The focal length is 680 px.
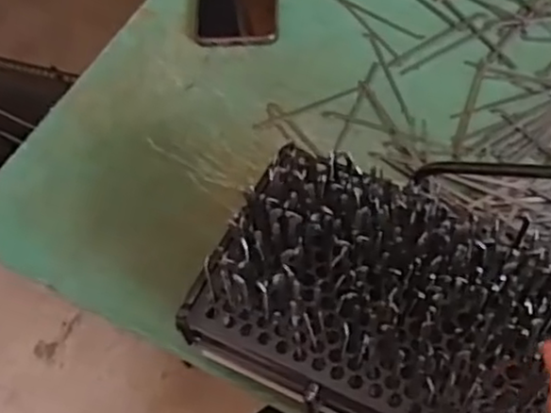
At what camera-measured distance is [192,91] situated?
24.02 inches

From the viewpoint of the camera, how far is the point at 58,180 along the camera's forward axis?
0.57 m

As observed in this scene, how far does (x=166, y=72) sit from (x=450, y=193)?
0.908 feet

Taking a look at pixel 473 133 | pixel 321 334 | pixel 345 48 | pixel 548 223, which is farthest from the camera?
pixel 345 48

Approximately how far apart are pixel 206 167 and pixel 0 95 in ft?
2.73

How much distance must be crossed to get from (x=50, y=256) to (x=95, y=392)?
0.64 metres

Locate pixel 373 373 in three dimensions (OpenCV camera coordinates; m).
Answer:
(0.056, 0.096, 0.380)

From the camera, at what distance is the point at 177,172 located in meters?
0.56

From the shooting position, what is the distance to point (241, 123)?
1.931 feet

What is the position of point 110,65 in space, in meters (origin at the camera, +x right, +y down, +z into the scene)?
(-0.147, -0.127, 0.625)

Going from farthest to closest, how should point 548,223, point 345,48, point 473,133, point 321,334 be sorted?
point 345,48 > point 473,133 > point 548,223 > point 321,334

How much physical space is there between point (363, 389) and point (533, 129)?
0.30 metres

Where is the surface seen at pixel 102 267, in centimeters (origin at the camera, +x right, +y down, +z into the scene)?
(-13.0, 4.7, 52.1)

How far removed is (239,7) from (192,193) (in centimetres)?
20.6

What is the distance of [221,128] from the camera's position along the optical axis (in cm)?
58.7

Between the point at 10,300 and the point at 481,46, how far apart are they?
0.93 meters

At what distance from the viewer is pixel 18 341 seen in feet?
3.81

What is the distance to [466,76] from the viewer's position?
0.59 metres

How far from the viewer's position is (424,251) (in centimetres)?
37.3

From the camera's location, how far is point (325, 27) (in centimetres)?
63.3

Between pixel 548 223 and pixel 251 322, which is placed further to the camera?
pixel 548 223

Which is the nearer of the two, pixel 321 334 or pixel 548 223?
pixel 321 334
